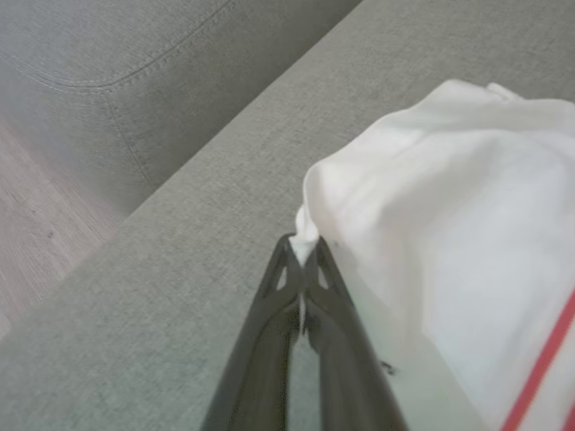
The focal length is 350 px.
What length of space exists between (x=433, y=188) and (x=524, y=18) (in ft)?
0.41

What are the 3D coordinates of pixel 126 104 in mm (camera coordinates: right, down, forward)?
(-123, -85, 268)

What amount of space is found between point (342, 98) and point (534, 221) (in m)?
0.10

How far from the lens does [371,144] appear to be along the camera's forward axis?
0.13 meters

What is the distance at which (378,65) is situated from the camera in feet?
0.57

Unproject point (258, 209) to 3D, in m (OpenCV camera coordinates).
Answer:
(-0.012, -0.003, 0.147)

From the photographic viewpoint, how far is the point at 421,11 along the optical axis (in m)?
0.19

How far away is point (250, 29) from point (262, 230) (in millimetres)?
227

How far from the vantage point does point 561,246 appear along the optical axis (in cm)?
10.1

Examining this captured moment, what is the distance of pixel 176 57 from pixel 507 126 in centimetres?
24.0

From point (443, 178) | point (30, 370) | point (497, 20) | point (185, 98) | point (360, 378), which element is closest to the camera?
point (360, 378)

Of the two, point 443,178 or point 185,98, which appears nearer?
point 443,178

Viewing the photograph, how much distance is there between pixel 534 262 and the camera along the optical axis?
0.10 metres

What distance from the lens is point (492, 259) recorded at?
106 millimetres

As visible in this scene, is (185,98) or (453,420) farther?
(185,98)

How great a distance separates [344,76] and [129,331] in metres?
0.15

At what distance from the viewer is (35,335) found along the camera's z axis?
0.15 metres

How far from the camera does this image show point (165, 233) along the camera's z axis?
155 mm

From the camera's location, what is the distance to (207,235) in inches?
5.82

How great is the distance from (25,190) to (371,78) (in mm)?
735

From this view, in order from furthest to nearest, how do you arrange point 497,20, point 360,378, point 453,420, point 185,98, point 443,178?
point 185,98 > point 497,20 > point 443,178 > point 453,420 > point 360,378

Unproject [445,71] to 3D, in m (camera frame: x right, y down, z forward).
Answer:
(0.074, -0.068, 0.159)

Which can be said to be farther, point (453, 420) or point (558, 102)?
point (558, 102)
